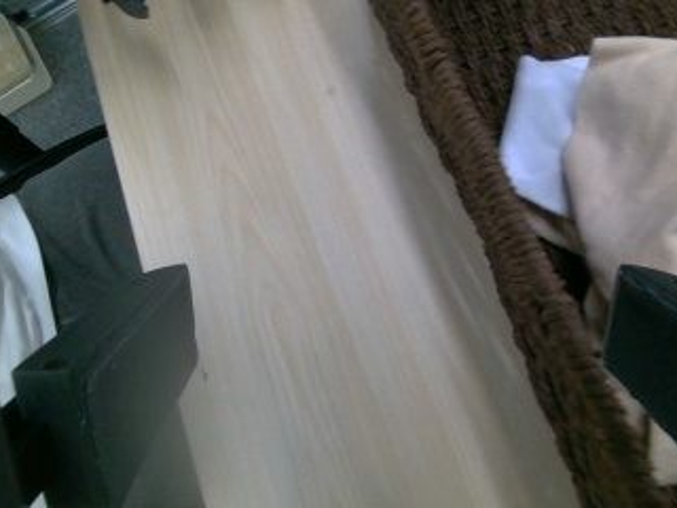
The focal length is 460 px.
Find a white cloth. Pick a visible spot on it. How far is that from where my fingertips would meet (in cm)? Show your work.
Where the fingertips would meet: at (392, 288), depth ≈ 11.2 cm
White cloth: at (549, 79), depth ≈ 23.6 cm
Ahead = object depth - fingertip depth = 23.6 - 11.2 = 12.4 cm
Right of the fingertips ≈ 9.1 cm
Down from the fingertips ≈ -9.9 cm
Distance = √(ahead² + right² + down²) = √(12.4² + 9.1² + (-9.9)²) = 18.3 cm
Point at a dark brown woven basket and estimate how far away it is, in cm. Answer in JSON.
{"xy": [458, 39], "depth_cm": 26.8}
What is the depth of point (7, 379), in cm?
30.8
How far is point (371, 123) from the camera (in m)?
0.27
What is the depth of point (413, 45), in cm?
15.8
